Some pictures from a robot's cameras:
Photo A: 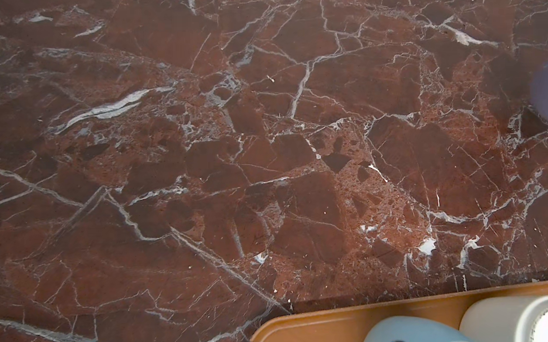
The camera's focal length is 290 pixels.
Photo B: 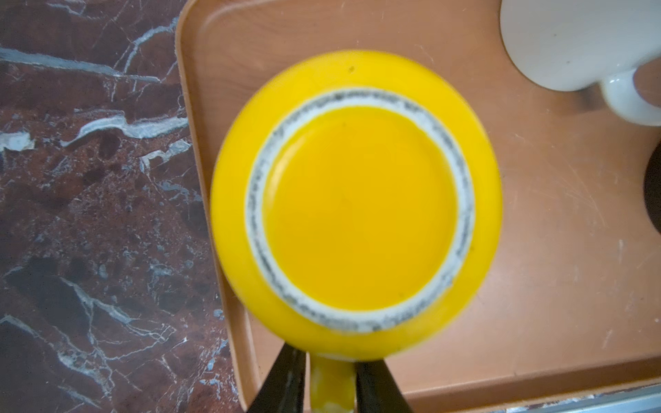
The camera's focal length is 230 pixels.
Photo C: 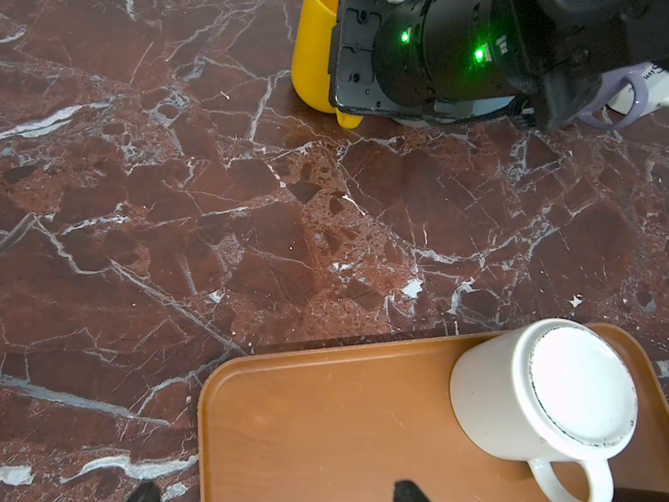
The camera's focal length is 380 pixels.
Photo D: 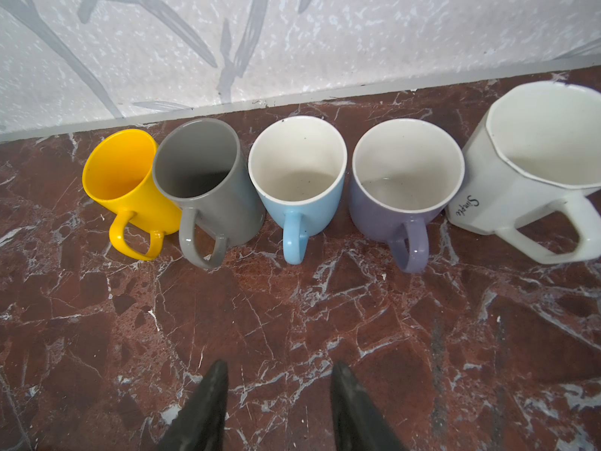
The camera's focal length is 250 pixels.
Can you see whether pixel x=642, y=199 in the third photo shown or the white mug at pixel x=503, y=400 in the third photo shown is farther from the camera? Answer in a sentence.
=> Given pixel x=642, y=199 in the third photo shown and the white mug at pixel x=503, y=400 in the third photo shown, the farther one from the lens is pixel x=642, y=199 in the third photo shown.
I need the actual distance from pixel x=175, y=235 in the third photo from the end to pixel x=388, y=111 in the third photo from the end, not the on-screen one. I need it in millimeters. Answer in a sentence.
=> The distance separating pixel x=175, y=235 in the third photo from the end and pixel x=388, y=111 in the third photo from the end is roughly 160 mm.
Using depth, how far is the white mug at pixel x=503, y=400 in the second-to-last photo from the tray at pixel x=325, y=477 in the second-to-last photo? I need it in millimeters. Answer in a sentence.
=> A string stretched from the white mug at pixel x=503, y=400 in the second-to-last photo to the tray at pixel x=325, y=477 in the second-to-last photo would measure 132 mm.
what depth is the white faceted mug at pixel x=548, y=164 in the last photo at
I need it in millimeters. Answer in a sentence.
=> From the look of it, the white faceted mug at pixel x=548, y=164 in the last photo is 237 mm from the camera.
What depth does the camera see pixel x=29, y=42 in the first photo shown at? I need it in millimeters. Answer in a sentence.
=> The photo places pixel x=29, y=42 in the first photo shown at a depth of 404 mm.
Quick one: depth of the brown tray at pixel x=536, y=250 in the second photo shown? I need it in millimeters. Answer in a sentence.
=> The distance from the camera to the brown tray at pixel x=536, y=250 in the second photo shown comes out to 153 mm.
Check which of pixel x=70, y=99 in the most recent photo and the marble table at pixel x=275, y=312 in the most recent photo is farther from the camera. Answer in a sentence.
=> Comparing pixel x=70, y=99 in the most recent photo with the marble table at pixel x=275, y=312 in the most recent photo, the object at greater depth is pixel x=70, y=99 in the most recent photo.
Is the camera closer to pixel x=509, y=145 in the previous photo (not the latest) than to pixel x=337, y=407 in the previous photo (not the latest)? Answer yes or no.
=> No.
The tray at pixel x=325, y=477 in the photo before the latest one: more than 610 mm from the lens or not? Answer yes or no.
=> No.
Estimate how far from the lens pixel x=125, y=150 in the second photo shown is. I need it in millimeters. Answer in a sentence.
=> Looking through the camera, pixel x=125, y=150 in the second photo shown is about 155 mm away.
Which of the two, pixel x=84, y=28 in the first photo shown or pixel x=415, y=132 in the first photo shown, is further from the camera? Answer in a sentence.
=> Depth comparison of pixel x=84, y=28 in the first photo shown and pixel x=415, y=132 in the first photo shown: the farther is pixel x=84, y=28 in the first photo shown.
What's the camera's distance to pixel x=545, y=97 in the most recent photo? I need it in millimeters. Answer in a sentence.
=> Measured from the camera, pixel x=545, y=97 in the most recent photo is 210 mm away.
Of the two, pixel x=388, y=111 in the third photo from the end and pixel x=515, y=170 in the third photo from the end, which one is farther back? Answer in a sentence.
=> In terms of distance to the camera, between pixel x=388, y=111 in the third photo from the end and pixel x=515, y=170 in the third photo from the end the larger belongs to pixel x=515, y=170 in the third photo from the end.
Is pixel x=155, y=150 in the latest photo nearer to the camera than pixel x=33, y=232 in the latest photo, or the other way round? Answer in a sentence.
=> Weighing pixel x=33, y=232 in the latest photo against pixel x=155, y=150 in the latest photo for camera distance, the nearer is pixel x=155, y=150 in the latest photo.
